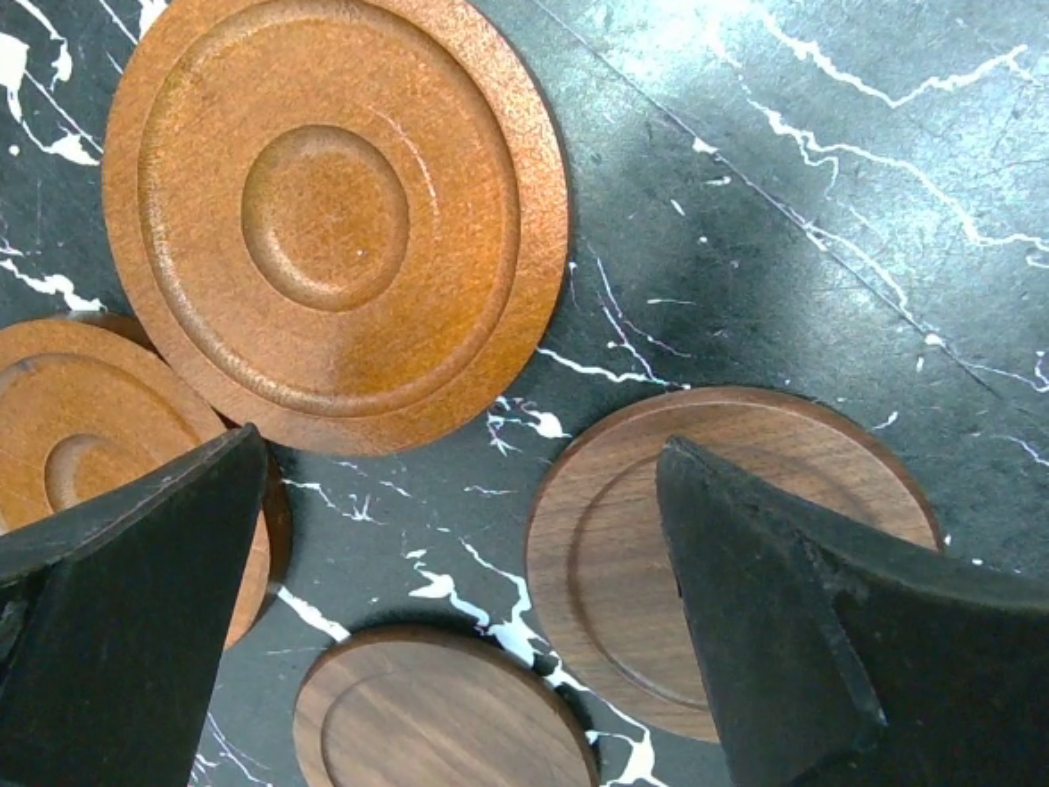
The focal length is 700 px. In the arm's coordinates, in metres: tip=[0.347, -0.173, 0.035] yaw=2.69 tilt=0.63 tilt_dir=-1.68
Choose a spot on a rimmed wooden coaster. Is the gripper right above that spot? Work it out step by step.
Rimmed wooden coaster: pixel (332, 175)
Going straight down, the gripper lands at: (478, 419)
Gap right in the image ≈ -0.033 m
Gap up in the image ≈ 0.056 m
Image right, in the arm's axes = (cos(yaw), sin(yaw)) = (cos(2.69), sin(2.69)) = (-0.900, 0.436)
Image up, in the arm's axes = (-sin(yaw), cos(yaw)) = (-0.436, -0.900)
Move = gap right · image right + gap up · image up = -0.033 · (-0.900, 0.436) + 0.056 · (-0.436, -0.900) = (0.005, -0.065) m
New position = tip + move = (0.347, -0.173) + (0.005, -0.065) = (0.352, -0.238) m
Length of the move = √(0.005² + (-0.065)²) = 0.065 m
Lined up (within 0.02 m)? 0.065 ≥ 0.02, so no
